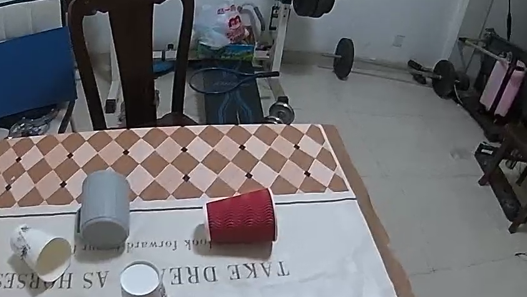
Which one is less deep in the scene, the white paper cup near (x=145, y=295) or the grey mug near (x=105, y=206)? white paper cup
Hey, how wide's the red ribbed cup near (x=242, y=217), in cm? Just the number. 11.2
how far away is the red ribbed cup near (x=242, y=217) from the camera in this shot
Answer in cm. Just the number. 61.5
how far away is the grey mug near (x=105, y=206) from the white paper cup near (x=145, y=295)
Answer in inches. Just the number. 7.0
